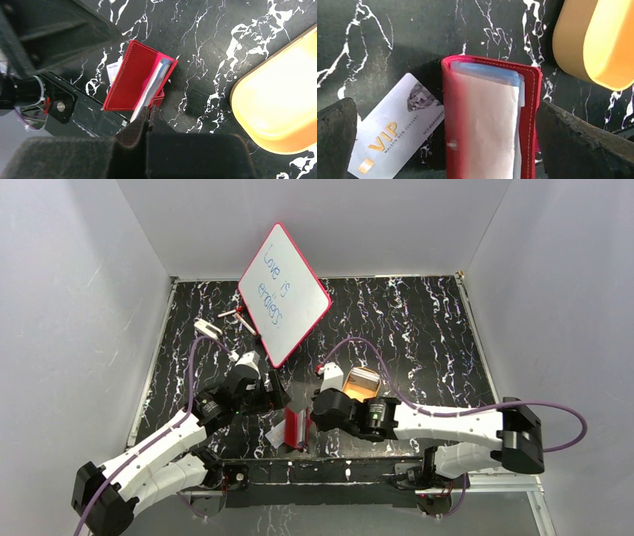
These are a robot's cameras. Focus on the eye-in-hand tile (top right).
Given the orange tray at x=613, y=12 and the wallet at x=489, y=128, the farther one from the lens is the orange tray.
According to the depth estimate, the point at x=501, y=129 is 0.215 metres from the camera.
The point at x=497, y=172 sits 0.227 metres from the camera.
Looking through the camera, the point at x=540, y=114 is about 0.144 metres away.
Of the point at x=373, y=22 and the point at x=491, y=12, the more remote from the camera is the point at x=491, y=12.
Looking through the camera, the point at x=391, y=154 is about 0.250 metres away.
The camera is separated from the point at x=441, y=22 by 0.242 metres.
